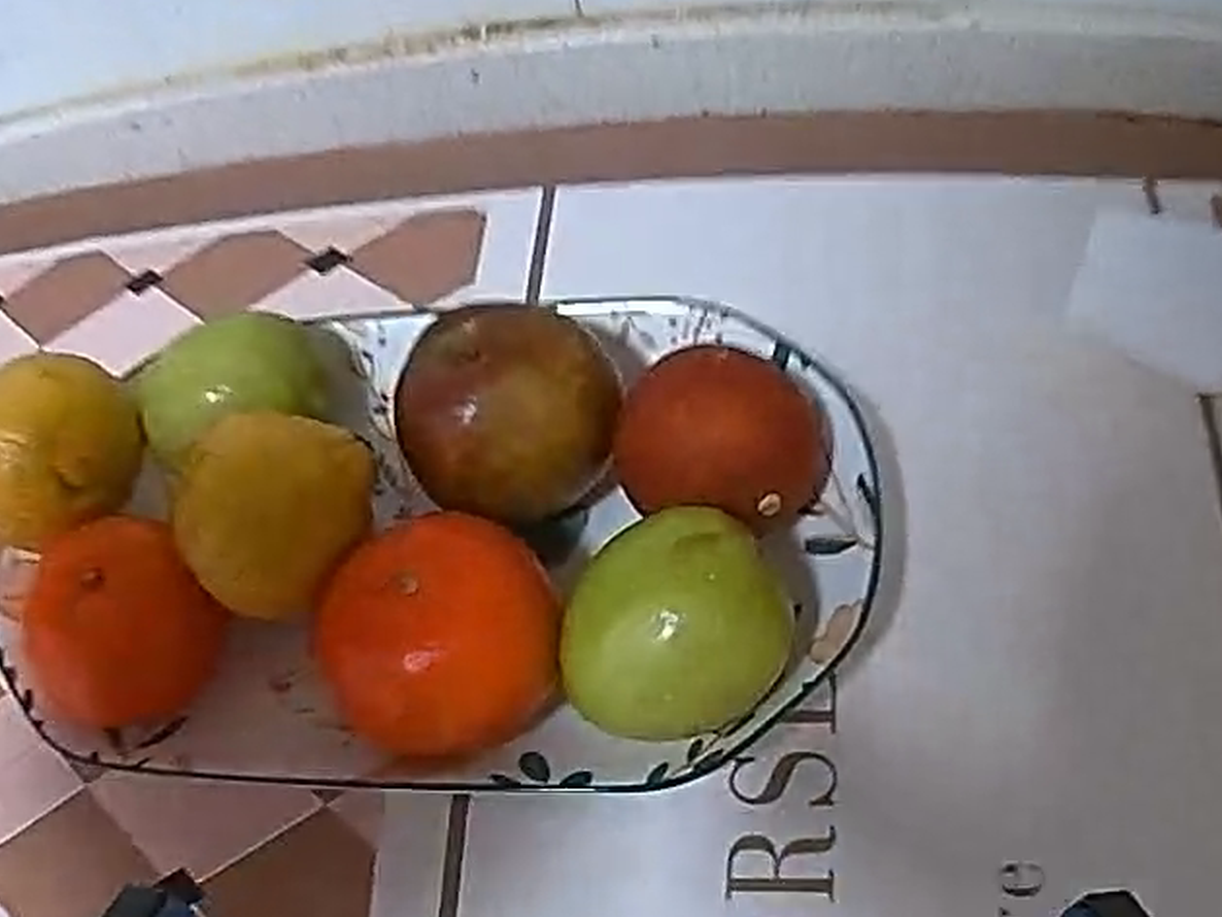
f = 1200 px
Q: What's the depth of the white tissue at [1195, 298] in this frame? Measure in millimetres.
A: The white tissue at [1195, 298] sits about 355 millimetres away.
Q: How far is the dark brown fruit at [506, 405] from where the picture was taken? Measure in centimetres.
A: Around 31.3 centimetres.
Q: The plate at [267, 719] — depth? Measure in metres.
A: The depth is 0.337 metres.
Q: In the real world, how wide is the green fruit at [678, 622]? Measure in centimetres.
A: It measures about 5.7 centimetres.
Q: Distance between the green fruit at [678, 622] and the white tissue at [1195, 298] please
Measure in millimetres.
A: They're about 217 millimetres apart.
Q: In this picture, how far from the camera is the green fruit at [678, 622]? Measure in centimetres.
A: 27.9 centimetres, roughly.
